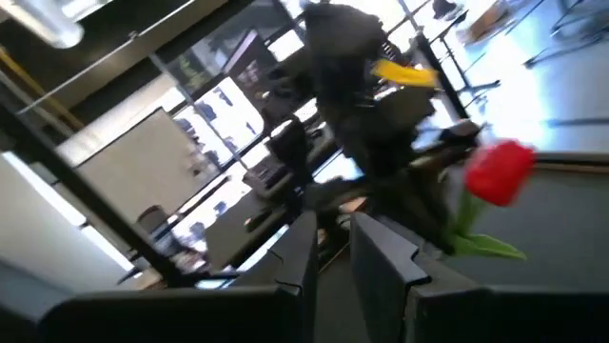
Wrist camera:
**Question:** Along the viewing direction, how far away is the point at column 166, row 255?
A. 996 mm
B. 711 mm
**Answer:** B. 711 mm

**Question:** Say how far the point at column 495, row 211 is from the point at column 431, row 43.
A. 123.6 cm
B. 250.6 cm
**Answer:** B. 250.6 cm

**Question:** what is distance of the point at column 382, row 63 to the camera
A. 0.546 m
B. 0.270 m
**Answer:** B. 0.270 m

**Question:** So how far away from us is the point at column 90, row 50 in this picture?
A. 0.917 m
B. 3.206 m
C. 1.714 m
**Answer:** B. 3.206 m

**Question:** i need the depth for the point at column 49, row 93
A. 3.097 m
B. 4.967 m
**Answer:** A. 3.097 m

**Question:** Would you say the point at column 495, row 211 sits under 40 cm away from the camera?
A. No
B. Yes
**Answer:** A. No

